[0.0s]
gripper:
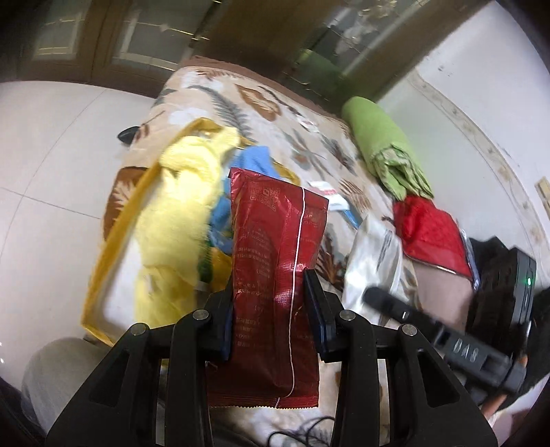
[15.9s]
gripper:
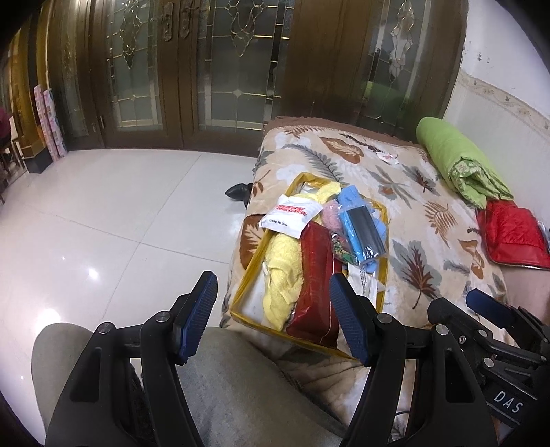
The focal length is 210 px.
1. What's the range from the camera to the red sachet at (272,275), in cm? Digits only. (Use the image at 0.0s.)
10.4
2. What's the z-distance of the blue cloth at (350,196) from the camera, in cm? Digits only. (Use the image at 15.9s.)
34.3
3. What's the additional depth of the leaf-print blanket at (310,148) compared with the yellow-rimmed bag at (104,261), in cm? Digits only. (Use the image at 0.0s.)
38.0
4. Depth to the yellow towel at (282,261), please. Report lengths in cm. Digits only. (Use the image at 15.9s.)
25.1
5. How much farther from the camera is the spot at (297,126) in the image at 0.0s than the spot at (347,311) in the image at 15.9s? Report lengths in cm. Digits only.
45.1
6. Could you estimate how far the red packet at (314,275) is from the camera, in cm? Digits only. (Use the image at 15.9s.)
23.1
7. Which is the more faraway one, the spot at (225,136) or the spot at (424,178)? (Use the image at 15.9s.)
spot at (225,136)
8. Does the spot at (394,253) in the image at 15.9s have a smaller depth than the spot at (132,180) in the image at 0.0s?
no
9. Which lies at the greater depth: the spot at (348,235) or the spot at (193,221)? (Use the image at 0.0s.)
spot at (348,235)
